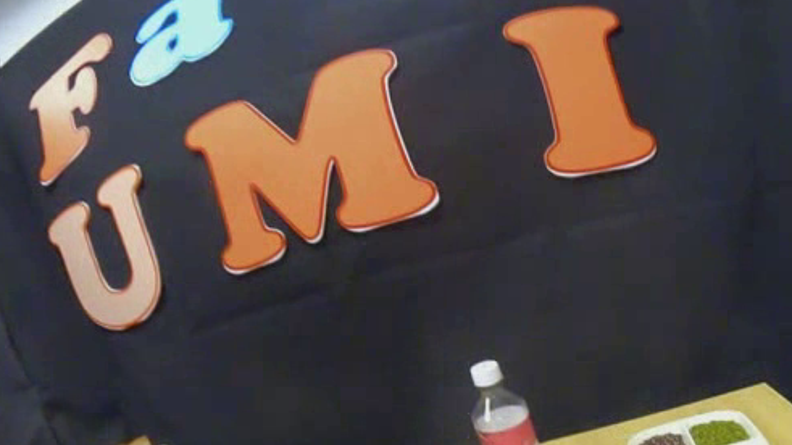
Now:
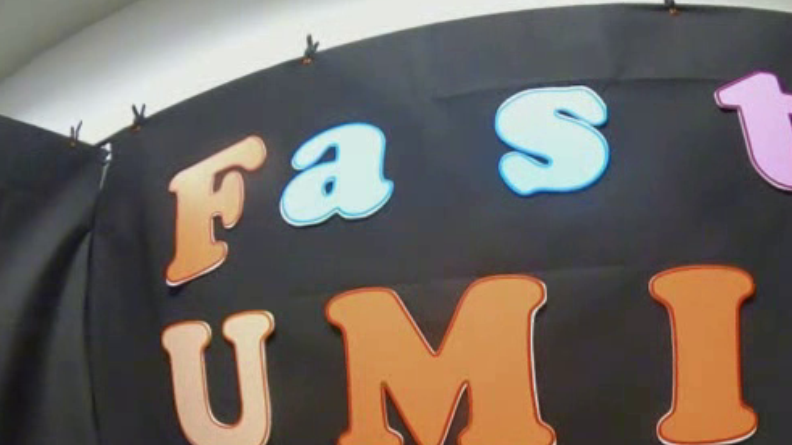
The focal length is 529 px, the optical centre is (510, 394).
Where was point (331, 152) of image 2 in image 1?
[171, 18]
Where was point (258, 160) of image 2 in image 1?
[106, 50]
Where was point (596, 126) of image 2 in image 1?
out of view
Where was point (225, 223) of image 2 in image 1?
[82, 111]
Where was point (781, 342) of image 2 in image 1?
[664, 70]
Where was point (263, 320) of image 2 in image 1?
[130, 173]
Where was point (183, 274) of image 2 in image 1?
[54, 171]
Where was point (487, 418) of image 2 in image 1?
[361, 187]
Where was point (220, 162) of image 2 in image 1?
[71, 66]
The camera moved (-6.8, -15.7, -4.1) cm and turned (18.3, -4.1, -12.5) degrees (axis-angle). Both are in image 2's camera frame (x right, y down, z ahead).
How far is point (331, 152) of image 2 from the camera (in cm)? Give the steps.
In image 1: (171, 18)
Lens distortion: too large to triangulate
Depth ≈ 82.1 cm
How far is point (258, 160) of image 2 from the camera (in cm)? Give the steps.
In image 1: (106, 50)
Lens distortion: too large to triangulate
Depth ≈ 83.8 cm
